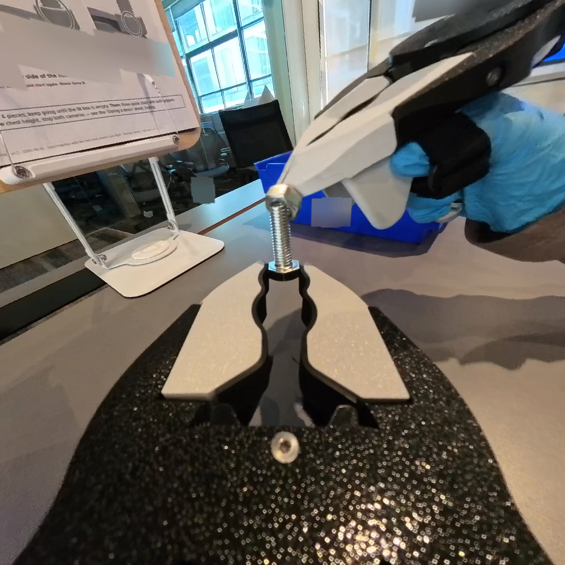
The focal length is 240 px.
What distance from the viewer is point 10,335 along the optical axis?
28.9 cm

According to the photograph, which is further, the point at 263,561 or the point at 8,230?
the point at 8,230

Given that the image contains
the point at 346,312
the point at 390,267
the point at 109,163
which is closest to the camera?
the point at 346,312

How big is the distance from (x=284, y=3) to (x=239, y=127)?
315.9cm

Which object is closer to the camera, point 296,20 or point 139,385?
point 139,385

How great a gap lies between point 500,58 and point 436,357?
17.2 centimetres

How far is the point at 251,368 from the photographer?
70mm

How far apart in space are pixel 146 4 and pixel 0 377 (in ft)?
1.604

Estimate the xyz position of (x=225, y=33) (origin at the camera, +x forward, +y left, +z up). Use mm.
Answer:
(4089, 982, 4302)

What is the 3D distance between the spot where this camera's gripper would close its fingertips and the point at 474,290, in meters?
0.208

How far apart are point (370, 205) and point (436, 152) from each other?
3.4 centimetres

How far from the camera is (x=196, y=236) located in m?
0.446

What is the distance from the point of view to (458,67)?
8.9cm

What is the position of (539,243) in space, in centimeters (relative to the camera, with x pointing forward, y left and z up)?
(14.4, -15.6, 2.3)

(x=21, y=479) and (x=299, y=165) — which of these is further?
(x=21, y=479)

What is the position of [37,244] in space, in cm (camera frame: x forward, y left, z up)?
(280.7, 290.4, 44.4)

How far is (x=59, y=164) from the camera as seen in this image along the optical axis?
265 millimetres

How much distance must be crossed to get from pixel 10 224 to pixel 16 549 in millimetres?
3856

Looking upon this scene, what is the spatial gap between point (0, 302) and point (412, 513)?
1.797ft

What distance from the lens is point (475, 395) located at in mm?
155

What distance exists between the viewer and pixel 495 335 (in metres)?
0.188

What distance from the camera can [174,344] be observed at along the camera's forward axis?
7.8 centimetres

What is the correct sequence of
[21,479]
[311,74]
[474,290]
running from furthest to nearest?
[311,74], [474,290], [21,479]

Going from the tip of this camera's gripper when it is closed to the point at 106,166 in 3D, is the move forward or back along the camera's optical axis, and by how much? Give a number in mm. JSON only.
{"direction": "forward", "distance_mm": 171}

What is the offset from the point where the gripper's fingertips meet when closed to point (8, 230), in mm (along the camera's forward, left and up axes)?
(2459, 3003, 561)

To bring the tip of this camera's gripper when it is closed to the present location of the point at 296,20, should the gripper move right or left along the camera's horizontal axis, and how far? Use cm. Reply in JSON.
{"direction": "right", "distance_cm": 19.8}

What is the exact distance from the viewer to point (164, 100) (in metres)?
0.357
